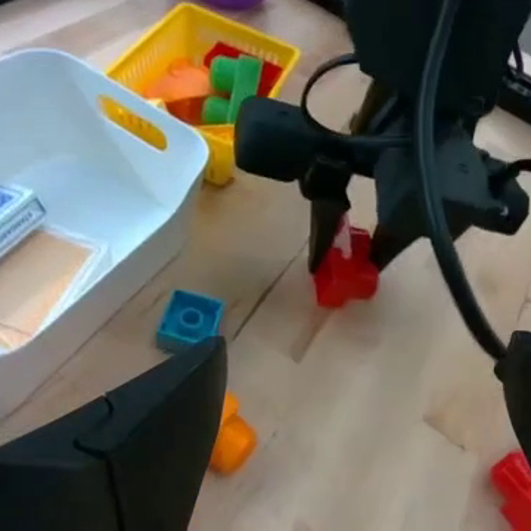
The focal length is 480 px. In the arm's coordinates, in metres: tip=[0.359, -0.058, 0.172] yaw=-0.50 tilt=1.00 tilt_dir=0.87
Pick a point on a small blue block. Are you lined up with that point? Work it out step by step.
Small blue block: pixel (191, 319)
Spot straight below the gripper: (241, 501)
Gap right in the picture ≈ -0.042 m
Gap up in the picture ≈ 0.097 m
Picture right, in the arm's axes = (cos(yaw), sin(yaw)) = (cos(-0.50), sin(-0.50)) = (0.878, -0.479)
Picture up, in the arm's axes = (-sin(yaw), cos(yaw)) = (0.479, 0.878)
Move = gap right * picture right + gap up * picture up = -0.042 * (0.878, -0.479) + 0.097 * (0.479, 0.878) = (0.010, 0.105) m
Goal = tip + move = (0.359, -0.058) + (0.010, 0.105) = (0.369, 0.047) m
Distance to move = sqrt(0.010^2 + 0.105^2) = 0.105 m
Lined up (within 0.02 m)? 0.105 >= 0.02, so no
